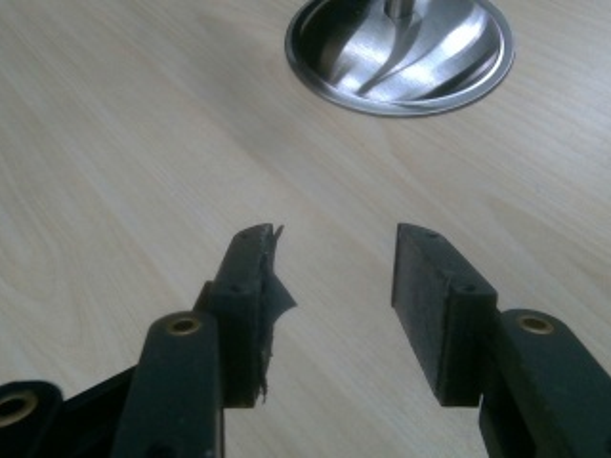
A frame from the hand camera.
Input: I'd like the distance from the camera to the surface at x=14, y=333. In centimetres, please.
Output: 19 centimetres.
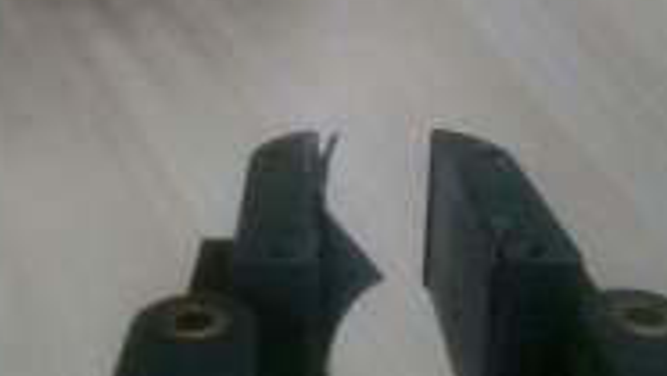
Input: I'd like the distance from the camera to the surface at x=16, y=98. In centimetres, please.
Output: 18 centimetres.
